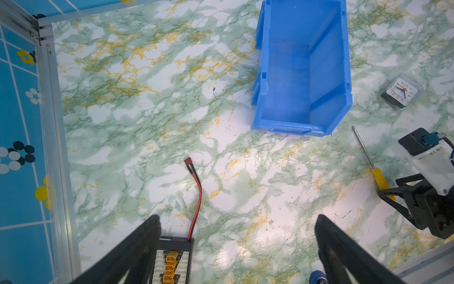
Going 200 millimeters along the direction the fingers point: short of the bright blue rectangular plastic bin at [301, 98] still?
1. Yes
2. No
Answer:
1. Yes
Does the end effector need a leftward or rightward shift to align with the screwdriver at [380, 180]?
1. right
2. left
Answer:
1. right
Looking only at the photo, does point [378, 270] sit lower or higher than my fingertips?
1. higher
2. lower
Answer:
2. lower
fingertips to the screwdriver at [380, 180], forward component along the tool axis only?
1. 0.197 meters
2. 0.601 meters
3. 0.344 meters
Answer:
1. 0.197 meters
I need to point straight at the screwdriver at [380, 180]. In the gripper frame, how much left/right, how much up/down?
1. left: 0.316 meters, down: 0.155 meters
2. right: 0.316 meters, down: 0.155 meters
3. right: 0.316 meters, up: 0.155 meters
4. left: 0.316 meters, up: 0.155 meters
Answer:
2. right: 0.316 meters, down: 0.155 meters
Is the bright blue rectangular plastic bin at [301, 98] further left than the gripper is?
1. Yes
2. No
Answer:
2. No
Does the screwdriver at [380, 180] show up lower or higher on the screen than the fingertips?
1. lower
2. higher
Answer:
2. higher
